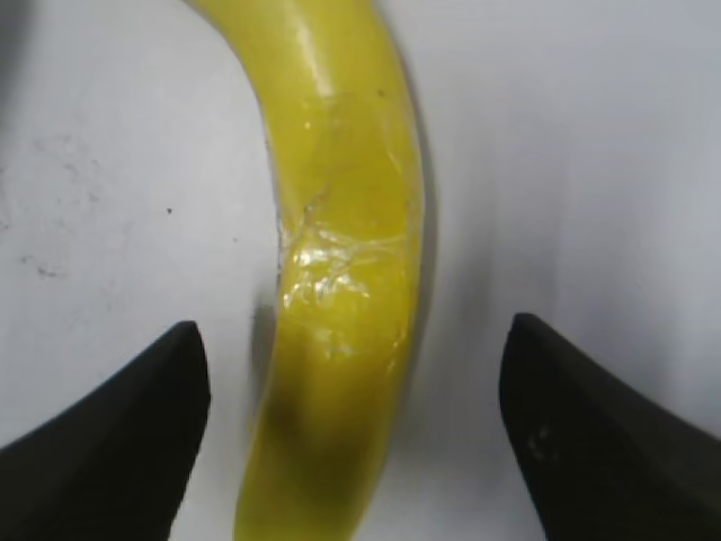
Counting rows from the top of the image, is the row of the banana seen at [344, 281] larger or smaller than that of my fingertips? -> Smaller
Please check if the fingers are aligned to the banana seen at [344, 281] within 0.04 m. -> Yes
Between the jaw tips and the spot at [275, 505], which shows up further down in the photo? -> The spot at [275, 505]
